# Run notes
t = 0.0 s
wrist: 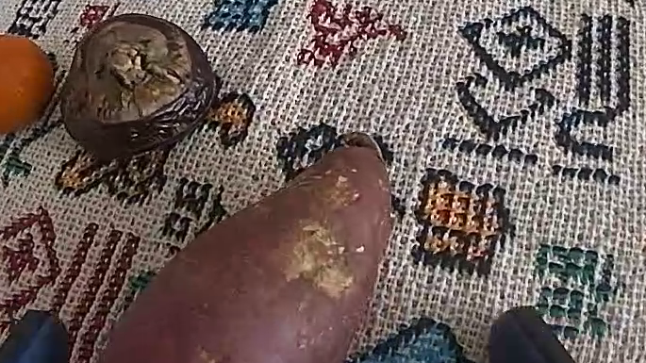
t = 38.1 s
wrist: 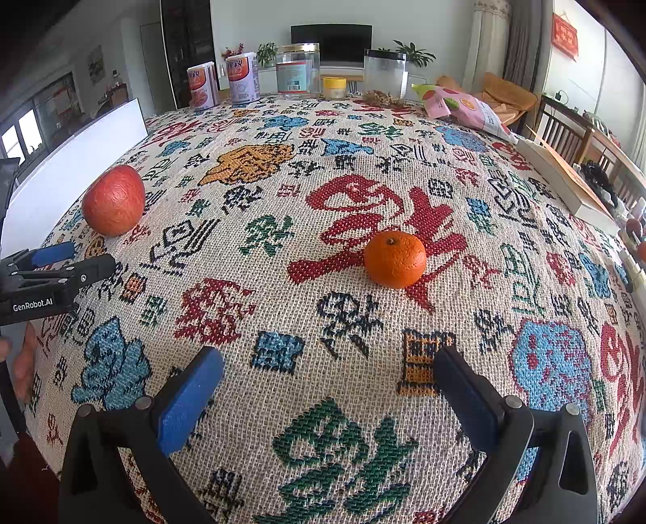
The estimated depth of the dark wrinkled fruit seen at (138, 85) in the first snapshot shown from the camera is 14.2 centimeters.
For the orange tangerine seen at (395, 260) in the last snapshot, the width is 3.4 centimeters.
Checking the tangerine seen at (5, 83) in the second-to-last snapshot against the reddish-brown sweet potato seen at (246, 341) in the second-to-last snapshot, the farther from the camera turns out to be the tangerine.
